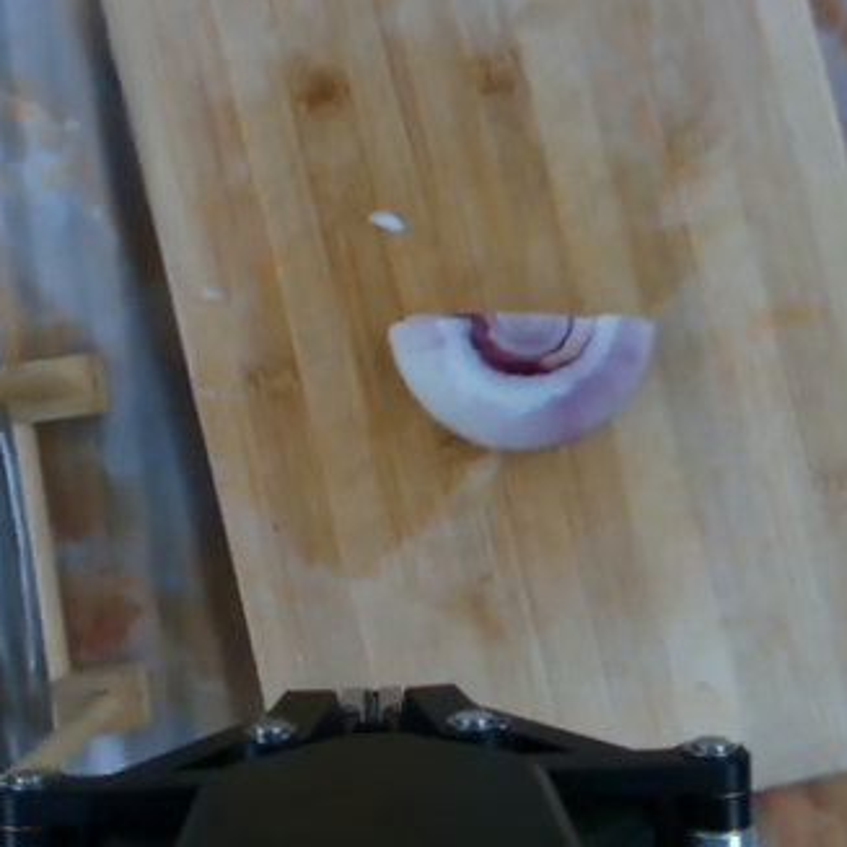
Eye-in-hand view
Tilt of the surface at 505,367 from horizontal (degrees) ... 7 degrees
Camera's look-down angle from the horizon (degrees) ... 88 degrees
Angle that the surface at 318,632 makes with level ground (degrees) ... 2 degrees
